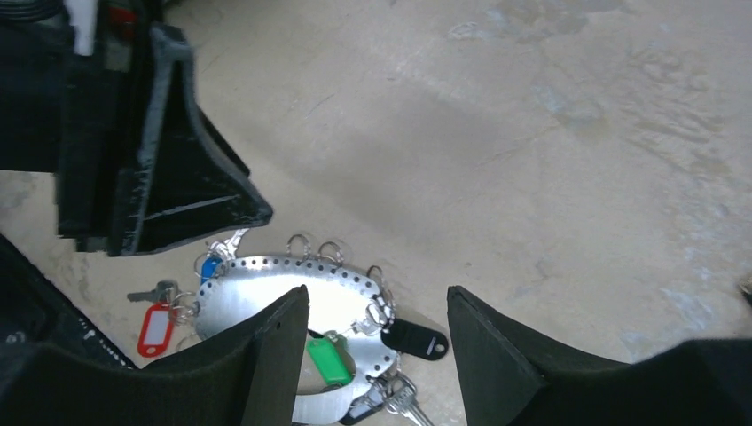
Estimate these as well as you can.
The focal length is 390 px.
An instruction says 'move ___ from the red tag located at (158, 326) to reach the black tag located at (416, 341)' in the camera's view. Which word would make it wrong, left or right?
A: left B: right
A

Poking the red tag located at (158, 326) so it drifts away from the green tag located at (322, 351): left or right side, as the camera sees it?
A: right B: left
A

